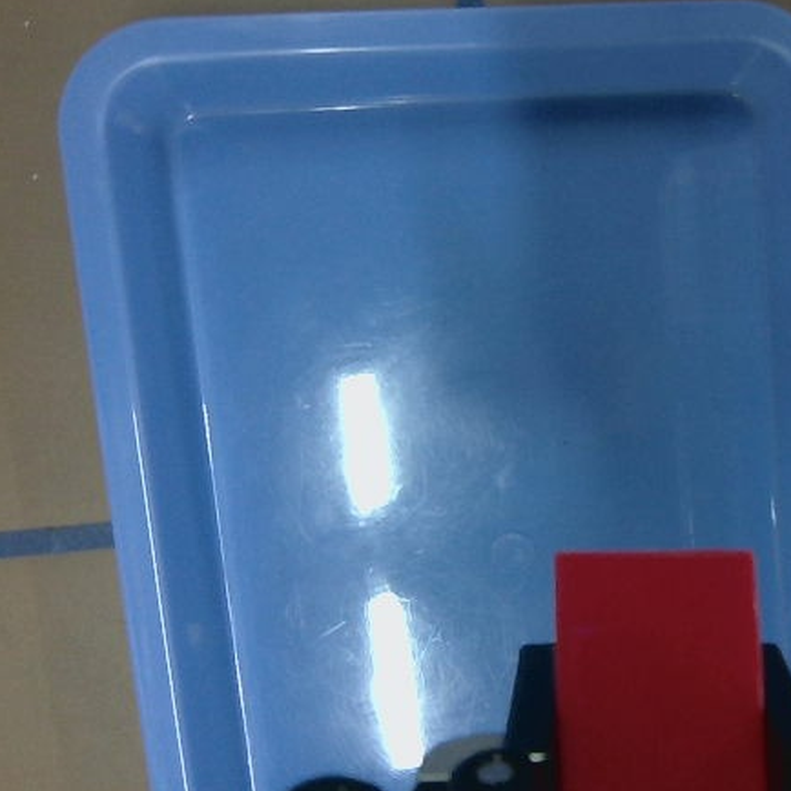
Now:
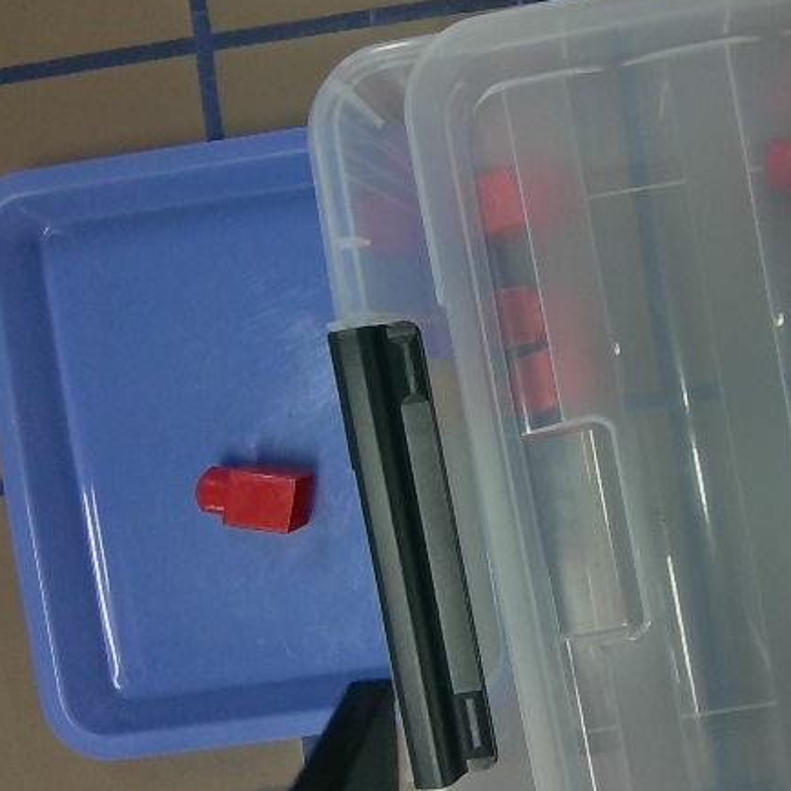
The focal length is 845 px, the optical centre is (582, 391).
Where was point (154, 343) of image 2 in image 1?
[351, 320]
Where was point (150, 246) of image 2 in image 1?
[356, 167]
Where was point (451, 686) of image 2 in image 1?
out of view
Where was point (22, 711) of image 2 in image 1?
out of view
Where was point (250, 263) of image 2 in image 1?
[514, 208]
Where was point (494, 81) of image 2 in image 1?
out of view
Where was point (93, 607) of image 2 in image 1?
[229, 719]
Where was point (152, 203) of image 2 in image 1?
[370, 97]
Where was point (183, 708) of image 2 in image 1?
out of view
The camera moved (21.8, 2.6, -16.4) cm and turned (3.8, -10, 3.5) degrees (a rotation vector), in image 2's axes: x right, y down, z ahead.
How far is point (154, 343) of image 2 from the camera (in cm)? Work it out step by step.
In image 1: (351, 320)
Lens distortion: small
With the camera's turn undone = (351, 320) rotated by (-3.8, 10, -3.5) degrees = (502, 387)
Parallax in x = 502 - 154 = 348 px
Pixels from centre = 502 - 582 = -80 px
Depth = (focal length * move right - pixels from centre * move ahead) / parallax = (845 * 21.8 - (-80) * (-16.4)) / 348 = (18421 - 1312) / 348 = 17109 / 348 = 49.2 cm
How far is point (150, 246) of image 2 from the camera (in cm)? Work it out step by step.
In image 1: (356, 167)
Lens distortion: small
With the camera's turn undone = (356, 167) rotated by (-3.8, 10, -3.5) degrees = (500, 241)
Parallax in x = 500 - 150 = 350 px
Pixels from centre = 500 - 582 = -82 px
Depth = (focal length * move right - pixels from centre * move ahead) / parallax = (845 * 21.8 - (-82) * (-16.4)) / 350 = (18421 - 1344.8) / 350 = 17076.2 / 350 = 48.8 cm
